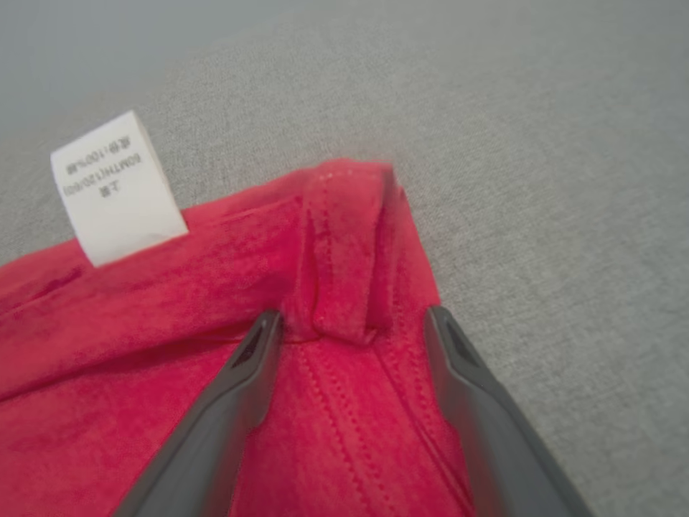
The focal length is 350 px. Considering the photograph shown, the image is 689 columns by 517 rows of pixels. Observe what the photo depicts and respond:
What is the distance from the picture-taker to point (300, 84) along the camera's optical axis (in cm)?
18.4

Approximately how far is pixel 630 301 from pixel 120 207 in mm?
138

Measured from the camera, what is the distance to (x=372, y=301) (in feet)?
0.305

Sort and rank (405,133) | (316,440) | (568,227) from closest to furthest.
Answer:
(316,440), (568,227), (405,133)

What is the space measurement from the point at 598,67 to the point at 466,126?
0.064m

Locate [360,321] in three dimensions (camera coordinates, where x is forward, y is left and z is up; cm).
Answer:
(9.3, -0.4, -1.7)

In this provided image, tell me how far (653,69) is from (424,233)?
0.119 metres

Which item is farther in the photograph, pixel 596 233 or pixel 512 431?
pixel 596 233

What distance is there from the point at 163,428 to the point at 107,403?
1.9cm

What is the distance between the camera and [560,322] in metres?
0.092

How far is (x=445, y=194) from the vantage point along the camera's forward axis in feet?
0.398

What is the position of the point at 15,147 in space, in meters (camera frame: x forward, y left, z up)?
(0.259, 0.250, 0.084)

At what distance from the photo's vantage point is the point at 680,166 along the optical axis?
0.107 m

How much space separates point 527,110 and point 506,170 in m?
0.033

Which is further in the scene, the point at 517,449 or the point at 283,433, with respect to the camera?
the point at 283,433

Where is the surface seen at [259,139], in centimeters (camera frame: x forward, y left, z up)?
(16.3, 3.9, 5.5)

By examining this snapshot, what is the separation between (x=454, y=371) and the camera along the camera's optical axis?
0.255 ft

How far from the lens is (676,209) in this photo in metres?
0.100

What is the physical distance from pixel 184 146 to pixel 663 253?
19.6 centimetres

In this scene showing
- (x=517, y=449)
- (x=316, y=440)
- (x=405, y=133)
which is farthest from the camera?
(x=405, y=133)

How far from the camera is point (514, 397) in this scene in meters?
0.086

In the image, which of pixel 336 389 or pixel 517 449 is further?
pixel 336 389

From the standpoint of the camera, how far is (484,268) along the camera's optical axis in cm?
10.4
